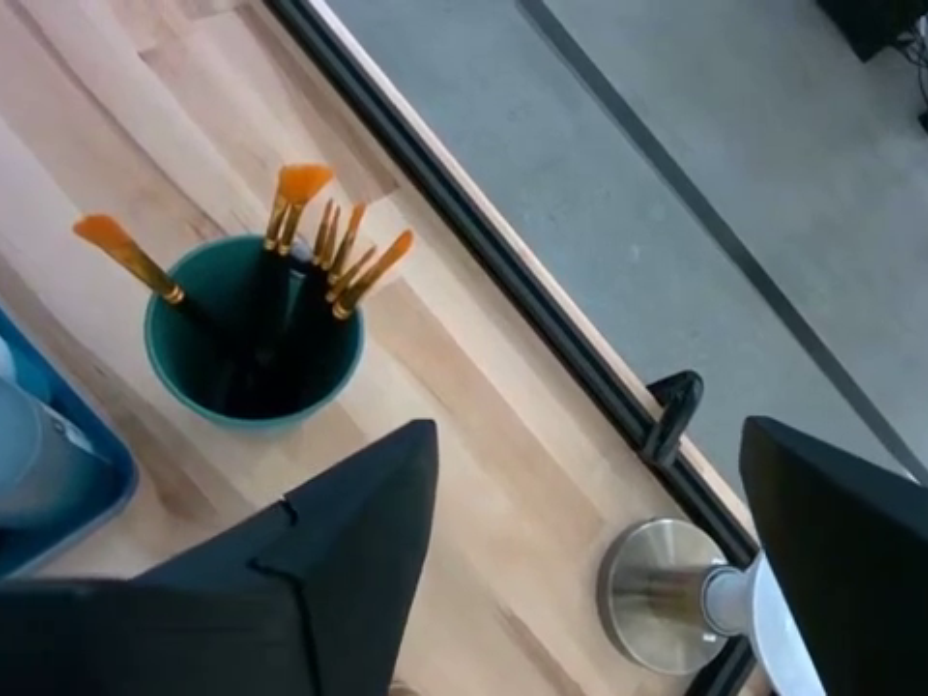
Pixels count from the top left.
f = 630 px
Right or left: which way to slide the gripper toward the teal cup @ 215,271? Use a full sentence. Relative to the end effector, the teal cup @ 215,271 falls on the left.
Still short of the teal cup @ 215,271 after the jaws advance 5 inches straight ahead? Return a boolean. True
